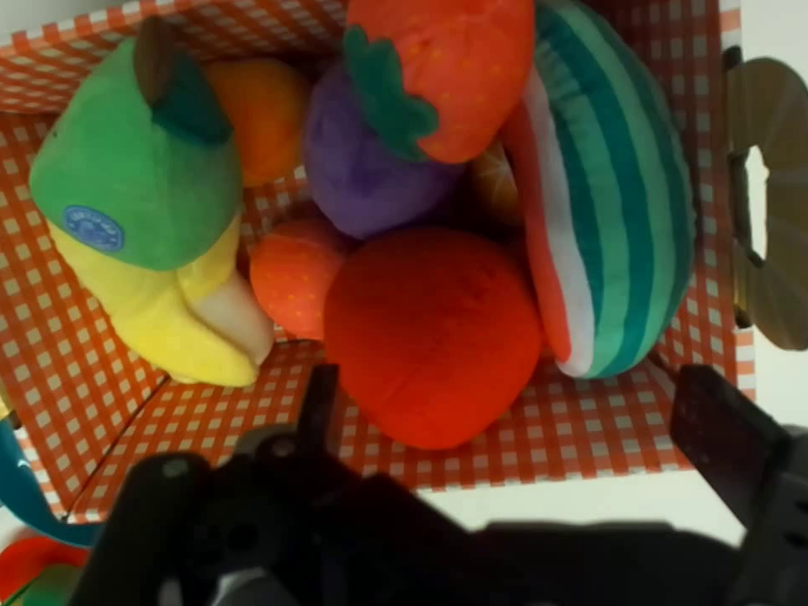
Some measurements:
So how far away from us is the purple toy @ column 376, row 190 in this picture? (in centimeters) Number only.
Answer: 20.7
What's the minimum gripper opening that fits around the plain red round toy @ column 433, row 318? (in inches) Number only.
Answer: 2.8
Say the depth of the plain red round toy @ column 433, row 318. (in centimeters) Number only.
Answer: 19.5
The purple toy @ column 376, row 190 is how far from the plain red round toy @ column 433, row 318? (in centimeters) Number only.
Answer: 4.8
